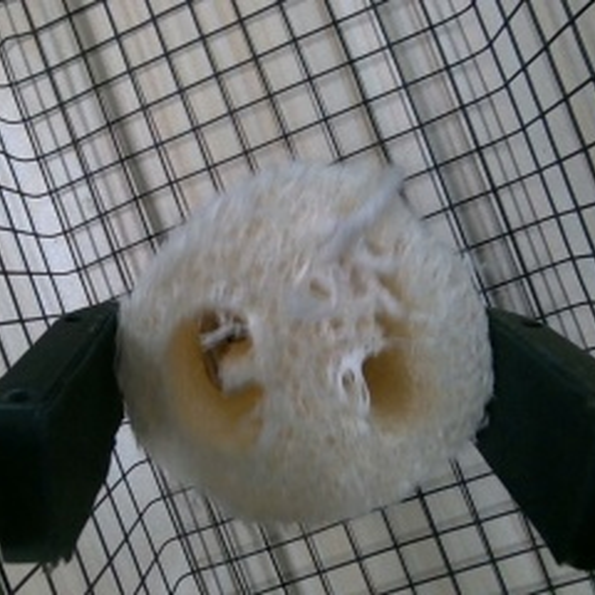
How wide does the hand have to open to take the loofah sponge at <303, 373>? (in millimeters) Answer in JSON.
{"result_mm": 56}
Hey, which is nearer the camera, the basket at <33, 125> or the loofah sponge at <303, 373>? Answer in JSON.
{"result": "loofah sponge"}
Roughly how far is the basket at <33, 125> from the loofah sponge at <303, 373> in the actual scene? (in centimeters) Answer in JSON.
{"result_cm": 14.2}
